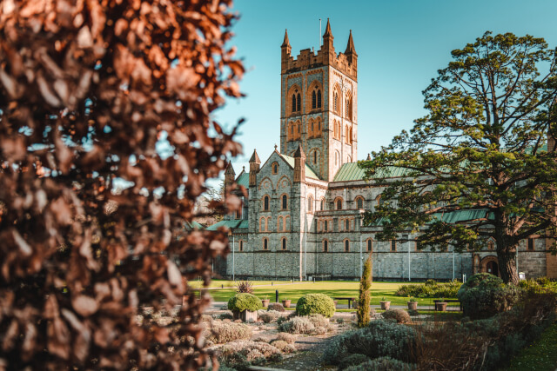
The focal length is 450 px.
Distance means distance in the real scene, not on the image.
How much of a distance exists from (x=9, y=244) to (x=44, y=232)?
0.61 ft

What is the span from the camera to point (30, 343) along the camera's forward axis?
207 cm

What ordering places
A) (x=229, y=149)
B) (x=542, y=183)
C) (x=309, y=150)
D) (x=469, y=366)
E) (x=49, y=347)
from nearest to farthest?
(x=49, y=347) → (x=229, y=149) → (x=469, y=366) → (x=542, y=183) → (x=309, y=150)

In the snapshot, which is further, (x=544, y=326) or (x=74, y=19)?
(x=544, y=326)

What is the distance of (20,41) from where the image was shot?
2.14 m

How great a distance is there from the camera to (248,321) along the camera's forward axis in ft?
66.3

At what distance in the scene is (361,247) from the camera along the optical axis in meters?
55.1

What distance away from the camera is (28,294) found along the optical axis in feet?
8.39

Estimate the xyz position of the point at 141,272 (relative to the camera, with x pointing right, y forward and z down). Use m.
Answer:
(-0.74, 2.45, 0.47)

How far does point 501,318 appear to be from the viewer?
12.5 meters

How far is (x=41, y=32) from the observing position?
2420 mm

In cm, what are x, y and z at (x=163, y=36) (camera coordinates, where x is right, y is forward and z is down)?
(-76, 297, -97)

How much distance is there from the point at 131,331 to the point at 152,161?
0.93m

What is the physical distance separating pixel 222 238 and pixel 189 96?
0.91m

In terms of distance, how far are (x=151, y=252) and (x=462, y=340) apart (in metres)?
8.29

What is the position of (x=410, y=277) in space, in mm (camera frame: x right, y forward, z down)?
(15127, 52000, 10584)

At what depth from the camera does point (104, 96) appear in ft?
7.64

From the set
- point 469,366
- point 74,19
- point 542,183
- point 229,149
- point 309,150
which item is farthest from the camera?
point 309,150

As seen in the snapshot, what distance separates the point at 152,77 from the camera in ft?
9.15

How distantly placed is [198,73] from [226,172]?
64.4m

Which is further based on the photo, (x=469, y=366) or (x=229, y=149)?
(x=469, y=366)

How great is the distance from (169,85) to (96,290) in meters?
1.14
